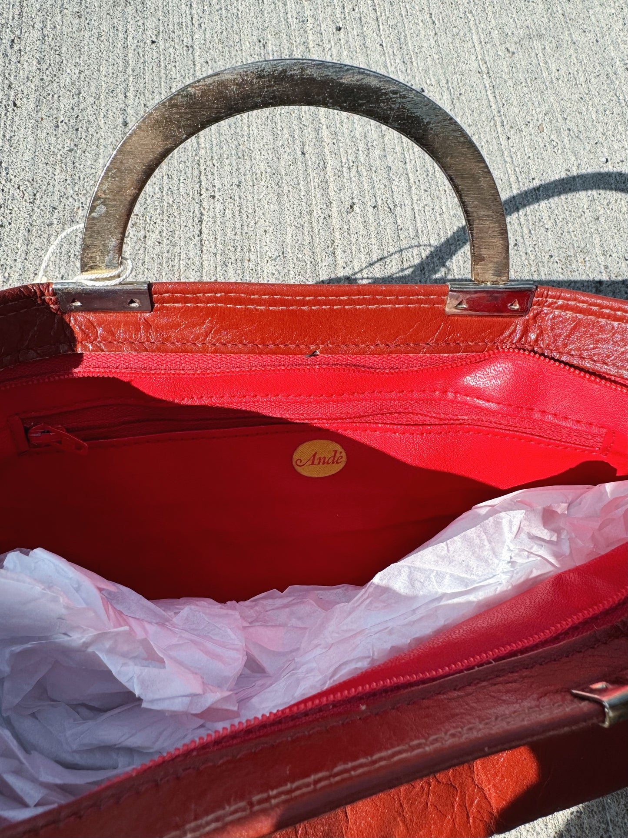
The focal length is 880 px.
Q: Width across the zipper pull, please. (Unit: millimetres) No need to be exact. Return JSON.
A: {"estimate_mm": 8}
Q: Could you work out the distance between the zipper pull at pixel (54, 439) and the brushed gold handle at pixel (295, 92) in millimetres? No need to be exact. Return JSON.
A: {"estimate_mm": 147}
